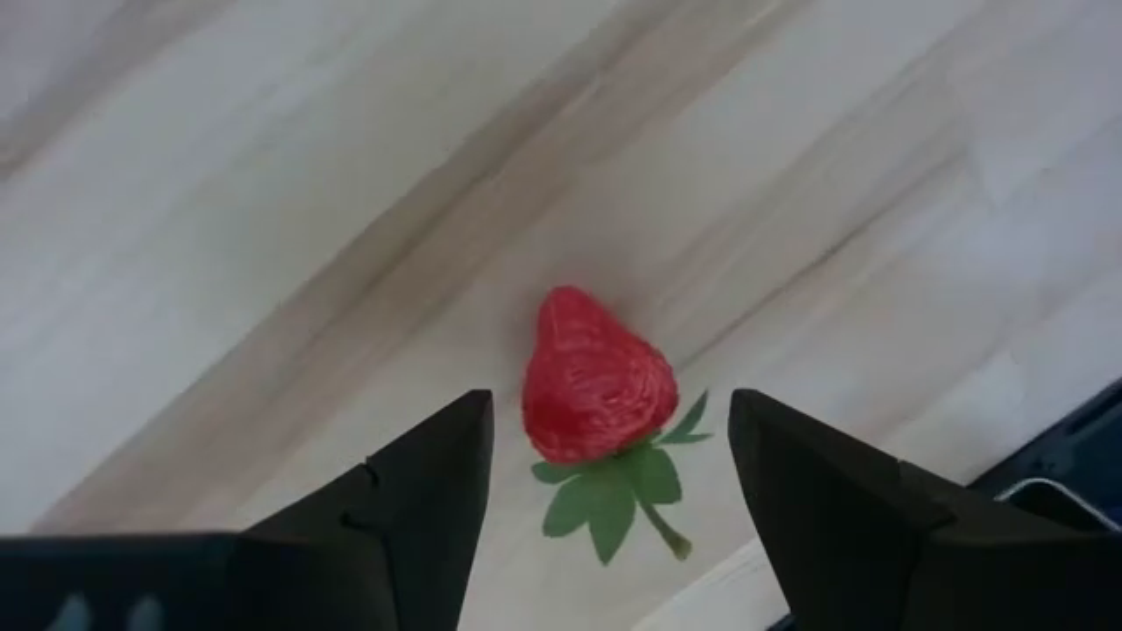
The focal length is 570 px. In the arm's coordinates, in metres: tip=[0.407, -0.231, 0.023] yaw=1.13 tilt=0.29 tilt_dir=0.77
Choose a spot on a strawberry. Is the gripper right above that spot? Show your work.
Strawberry: pixel (596, 386)
Going straight down, the gripper lands at: (618, 419)
Error right in the picture: about -0.005 m
Error up in the picture: about 0.009 m
Picture right, in the arm's axes = (cos(yaw), sin(yaw)) = (cos(1.13), sin(1.13)) = (0.427, 0.904)
Picture up, in the arm's axes = (-sin(yaw), cos(yaw)) = (-0.904, 0.427)
Move = error right * picture right + error up * picture up = -0.005 * (0.427, 0.904) + 0.009 * (-0.904, 0.427) = (-0.010, -0.001) m
New position = tip + move = (0.407, -0.231) + (-0.010, -0.001) = (0.397, -0.232) m
Distance to move = sqrt((-0.010)^2 + (-0.001)^2) = 0.010 m
Lined up (within 0.02 m)? 0.010 < 0.02, so yes
